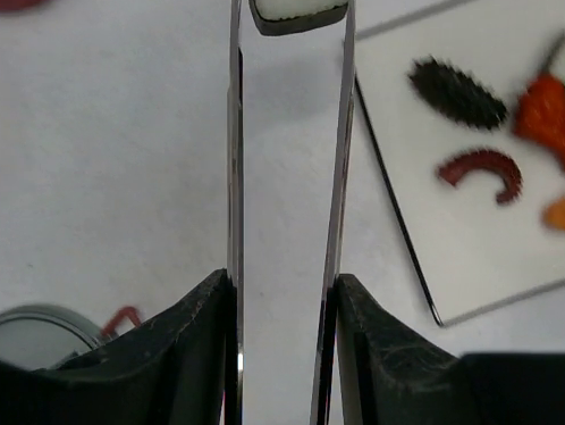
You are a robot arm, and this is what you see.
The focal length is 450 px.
1. Depth-wise, the surface at (370, 151) or the surface at (148, 400): which comes first?
The surface at (148, 400) is the nearer one.
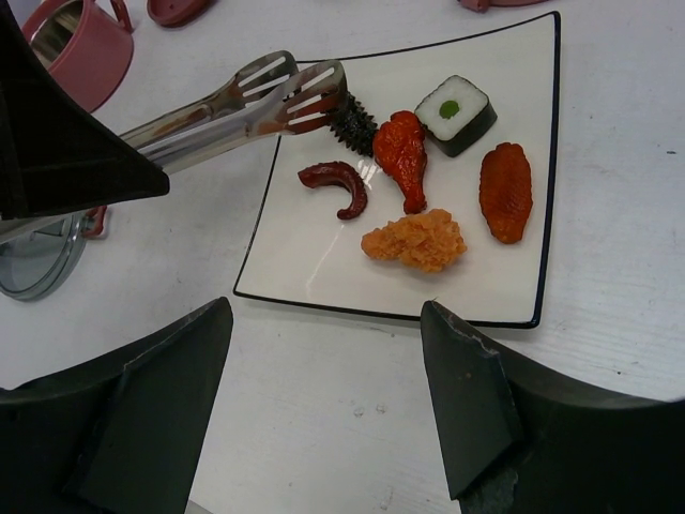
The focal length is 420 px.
2. Depth-wise, the surface at (241, 471) or the surface at (81, 494): which comes first?
The surface at (81, 494) is the nearer one.
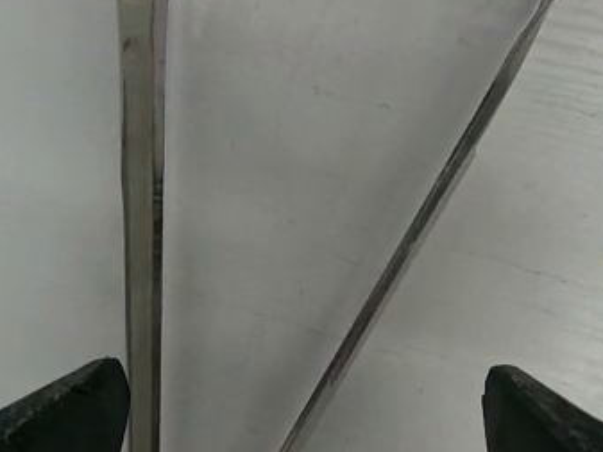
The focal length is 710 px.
3. Depth-wise, the surface at (81, 356) or the surface at (543, 342): which comes first?
The surface at (543, 342) is the nearer one.
